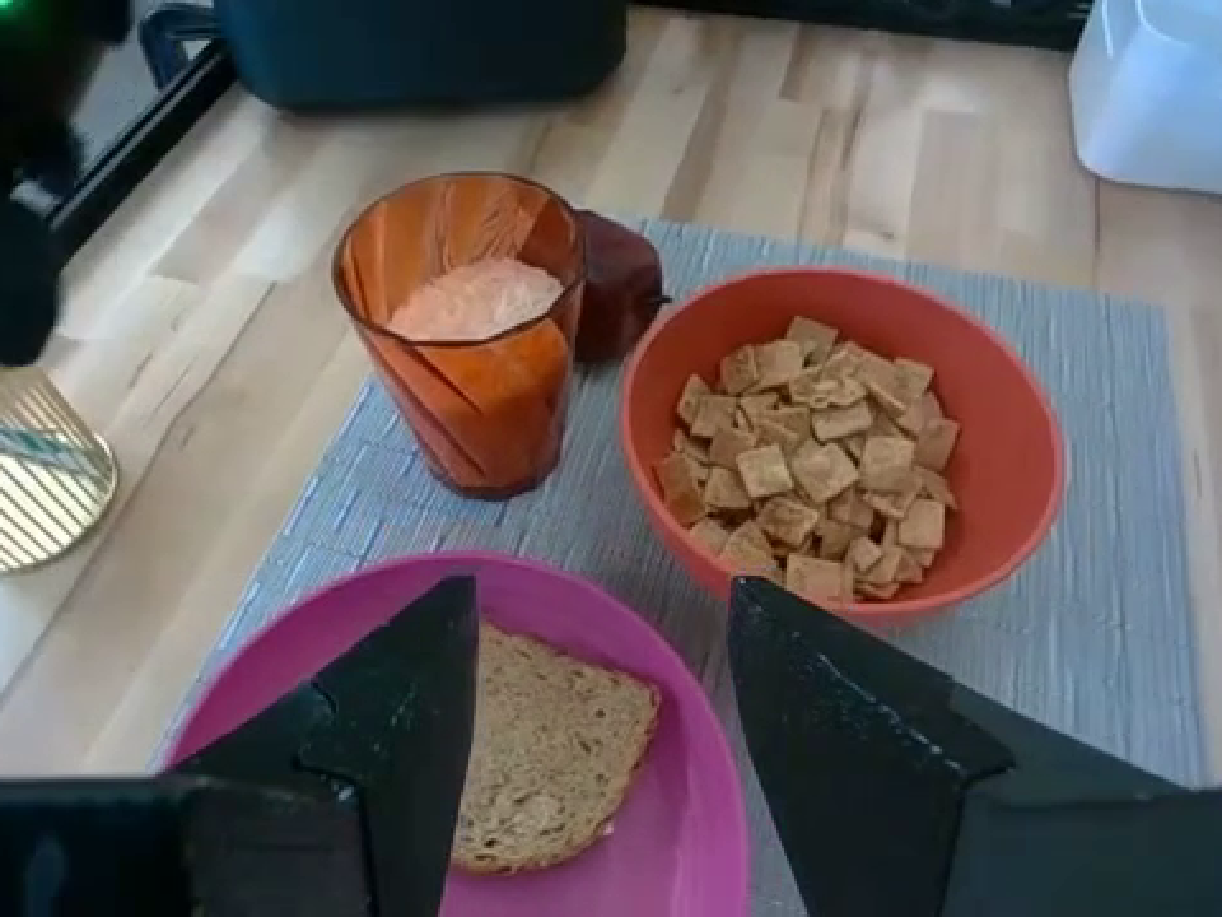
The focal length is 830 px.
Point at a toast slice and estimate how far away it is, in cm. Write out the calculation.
Location: (548, 750)
Edge pixels: (545, 868), (571, 655)
Apparent size = √((571 − 545)² + (868 − 655)²) = 215 px
Actual size ≈ 7.0 cm
Distance from the camera = focal length × actual size ÷ apparent size = 830 × 7.0 ÷ 215 = 27.0 cm
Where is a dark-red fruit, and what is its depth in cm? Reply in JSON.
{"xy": [617, 268], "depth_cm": 36.8}
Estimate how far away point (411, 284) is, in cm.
32.6
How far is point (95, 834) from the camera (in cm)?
3.5
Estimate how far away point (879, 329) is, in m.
0.335
